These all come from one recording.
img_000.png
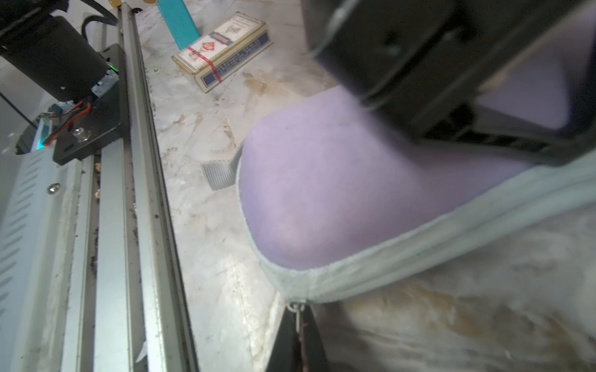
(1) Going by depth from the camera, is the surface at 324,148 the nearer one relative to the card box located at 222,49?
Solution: Yes.
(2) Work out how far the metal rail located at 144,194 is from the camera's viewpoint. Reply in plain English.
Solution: It's 0.176 metres away.
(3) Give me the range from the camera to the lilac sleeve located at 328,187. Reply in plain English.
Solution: That's 0.081 metres.
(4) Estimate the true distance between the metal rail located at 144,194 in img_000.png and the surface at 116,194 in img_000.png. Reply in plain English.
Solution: Roughly 0.028 metres in a straight line.
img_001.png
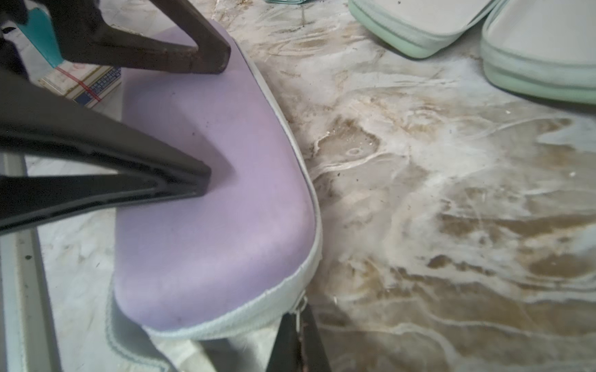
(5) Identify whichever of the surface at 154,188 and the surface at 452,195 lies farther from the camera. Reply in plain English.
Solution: Farther: the surface at 452,195
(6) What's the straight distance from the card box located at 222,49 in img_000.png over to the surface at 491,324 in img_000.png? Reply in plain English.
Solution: That's roughly 0.261 metres.
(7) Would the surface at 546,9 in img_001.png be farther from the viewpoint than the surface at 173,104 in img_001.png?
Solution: Yes.
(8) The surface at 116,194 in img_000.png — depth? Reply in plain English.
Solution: The surface at 116,194 in img_000.png sits about 0.183 metres away.
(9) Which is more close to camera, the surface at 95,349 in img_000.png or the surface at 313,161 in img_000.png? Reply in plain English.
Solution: the surface at 313,161 in img_000.png
